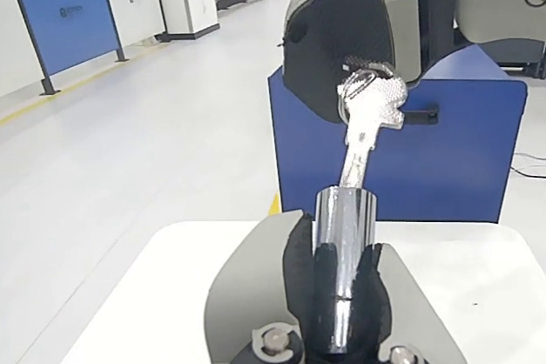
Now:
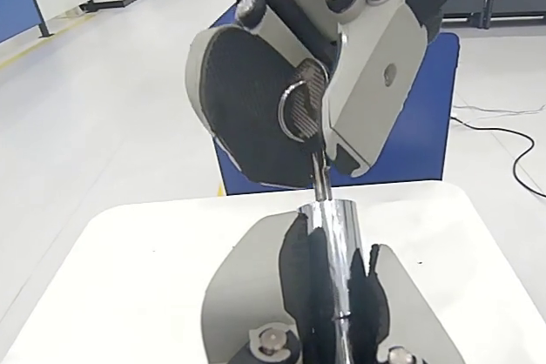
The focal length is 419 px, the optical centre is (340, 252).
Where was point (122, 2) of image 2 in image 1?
[193, 34]
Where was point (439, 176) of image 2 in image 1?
[495, 219]
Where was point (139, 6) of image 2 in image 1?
[209, 40]
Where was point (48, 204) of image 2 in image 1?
[107, 214]
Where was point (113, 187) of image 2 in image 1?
[169, 204]
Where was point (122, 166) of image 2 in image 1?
[179, 185]
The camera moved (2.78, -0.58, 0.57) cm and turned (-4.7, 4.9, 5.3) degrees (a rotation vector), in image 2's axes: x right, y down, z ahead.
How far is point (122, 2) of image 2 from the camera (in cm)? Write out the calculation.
Same point in image 1: (193, 34)
Lens distortion: too large to triangulate
Depth by eye ~ 512.4 cm
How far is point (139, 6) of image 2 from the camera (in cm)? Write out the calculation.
Same point in image 1: (209, 40)
Lens distortion: too large to triangulate
Depth by eye ~ 524.8 cm
